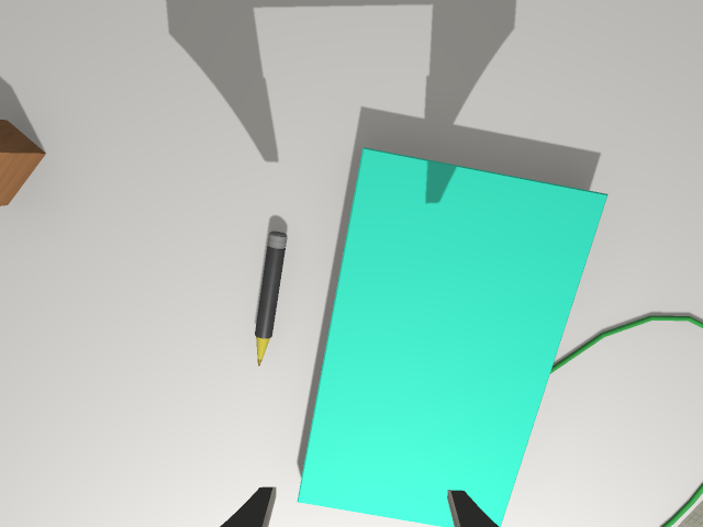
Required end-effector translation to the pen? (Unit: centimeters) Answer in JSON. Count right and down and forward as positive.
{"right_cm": -5.4, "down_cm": -4.6, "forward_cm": 10.5}
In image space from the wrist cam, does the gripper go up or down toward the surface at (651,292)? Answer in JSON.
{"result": "up"}
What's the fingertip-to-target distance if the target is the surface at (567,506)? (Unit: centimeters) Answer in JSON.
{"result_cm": 21.4}
